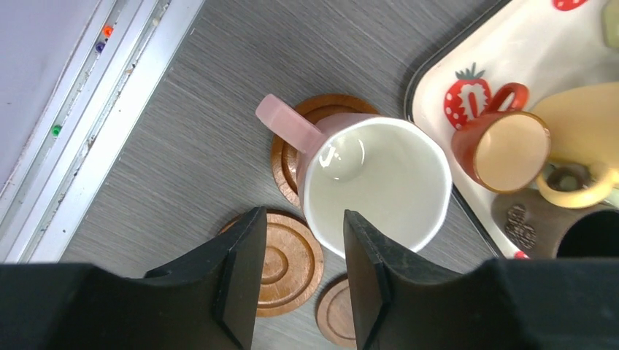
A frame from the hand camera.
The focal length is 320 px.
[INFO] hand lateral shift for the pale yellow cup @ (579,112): right: 0.208m
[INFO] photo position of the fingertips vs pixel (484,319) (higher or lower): higher
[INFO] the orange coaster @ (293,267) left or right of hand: left
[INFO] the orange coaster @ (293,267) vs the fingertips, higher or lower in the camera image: lower
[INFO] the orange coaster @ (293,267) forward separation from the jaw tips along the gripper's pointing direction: 0.044m
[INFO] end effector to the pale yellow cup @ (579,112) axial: 0.106m
